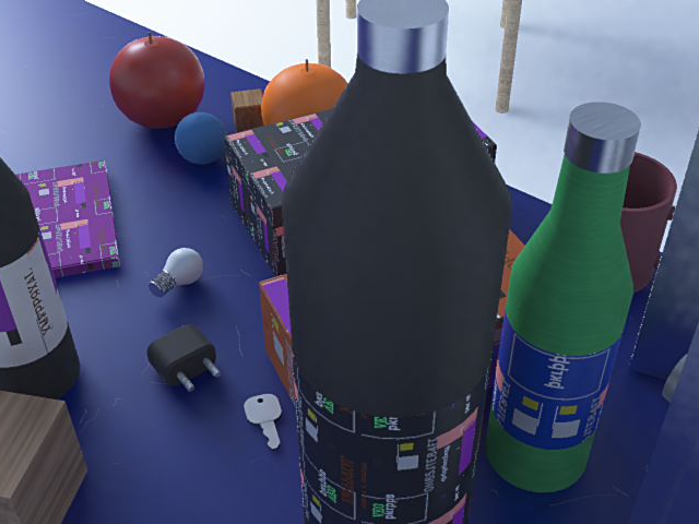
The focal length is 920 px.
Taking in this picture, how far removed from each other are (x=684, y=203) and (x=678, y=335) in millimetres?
98

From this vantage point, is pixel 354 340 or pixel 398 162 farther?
pixel 354 340

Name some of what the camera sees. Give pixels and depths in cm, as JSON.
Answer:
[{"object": "bottle", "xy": [566, 310], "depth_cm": 43.1}, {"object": "bulb", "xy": [177, 272], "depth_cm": 63.8}, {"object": "block", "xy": [247, 109], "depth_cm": 78.6}, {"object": "plug", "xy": [182, 356], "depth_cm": 57.4}]

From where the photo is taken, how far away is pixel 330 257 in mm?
323

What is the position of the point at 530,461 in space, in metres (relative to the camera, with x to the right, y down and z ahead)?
(0.100, 0.110, 0.508)

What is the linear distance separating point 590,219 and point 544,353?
0.077 meters

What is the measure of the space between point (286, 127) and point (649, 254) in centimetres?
27.8

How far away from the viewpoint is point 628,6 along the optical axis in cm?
230.3

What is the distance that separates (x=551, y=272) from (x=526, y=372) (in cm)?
6.4

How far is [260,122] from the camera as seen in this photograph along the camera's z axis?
79.7 centimetres

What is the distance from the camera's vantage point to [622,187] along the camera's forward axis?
1.323 feet

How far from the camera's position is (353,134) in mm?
312

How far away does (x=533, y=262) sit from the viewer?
1.434 feet

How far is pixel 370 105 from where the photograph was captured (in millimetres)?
307

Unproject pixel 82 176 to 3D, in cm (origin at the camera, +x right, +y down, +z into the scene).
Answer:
(-21.6, -6.9, 74.0)

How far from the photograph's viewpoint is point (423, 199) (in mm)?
312
